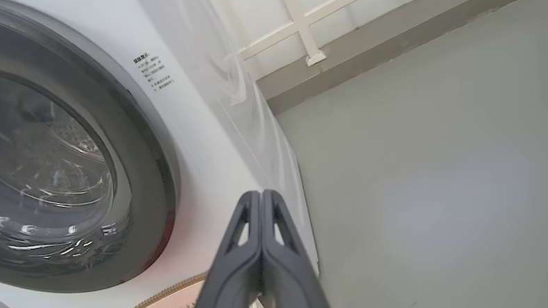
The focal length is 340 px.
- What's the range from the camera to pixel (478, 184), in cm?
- It's 69.0 cm away.
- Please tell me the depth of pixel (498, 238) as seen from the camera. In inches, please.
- Approximately 22.9 in.
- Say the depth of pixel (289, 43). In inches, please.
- The depth is 56.5 in.
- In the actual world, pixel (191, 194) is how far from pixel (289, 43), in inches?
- It comes to 41.7 in.
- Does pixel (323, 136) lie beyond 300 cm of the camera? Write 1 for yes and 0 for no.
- 0
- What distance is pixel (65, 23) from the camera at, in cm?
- 39.4 cm from the camera.
